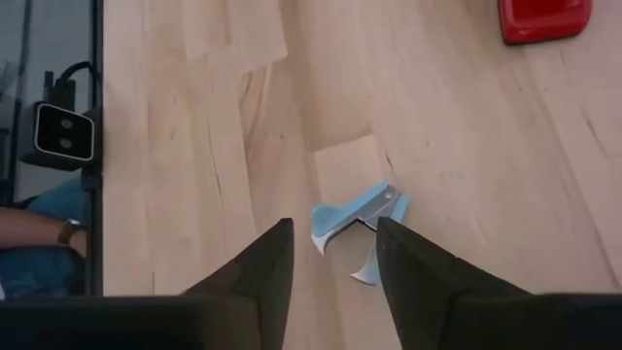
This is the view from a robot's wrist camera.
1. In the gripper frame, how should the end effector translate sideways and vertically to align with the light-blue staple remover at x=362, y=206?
Right 20 millimetres, then down 21 millimetres
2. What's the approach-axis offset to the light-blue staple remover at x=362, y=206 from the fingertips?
Approximately 63 millimetres
